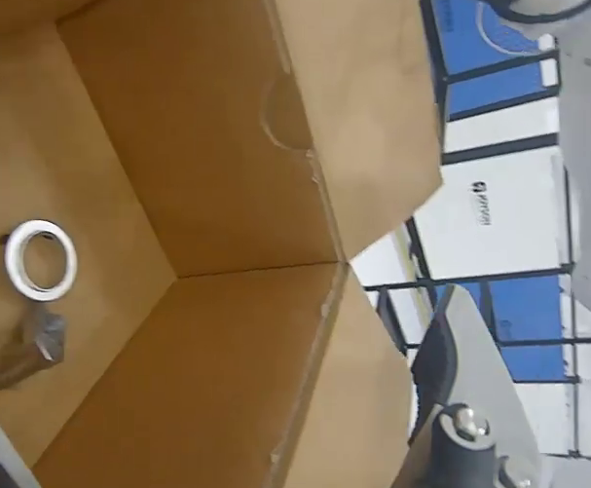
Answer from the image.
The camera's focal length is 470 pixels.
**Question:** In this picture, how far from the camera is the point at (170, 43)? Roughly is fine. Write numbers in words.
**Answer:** thirty centimetres

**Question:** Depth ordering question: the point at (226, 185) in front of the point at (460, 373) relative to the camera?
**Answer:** nope

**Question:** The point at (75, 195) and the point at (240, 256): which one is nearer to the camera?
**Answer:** the point at (75, 195)

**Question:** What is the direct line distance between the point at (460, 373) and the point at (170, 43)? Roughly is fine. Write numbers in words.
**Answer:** twenty-seven centimetres

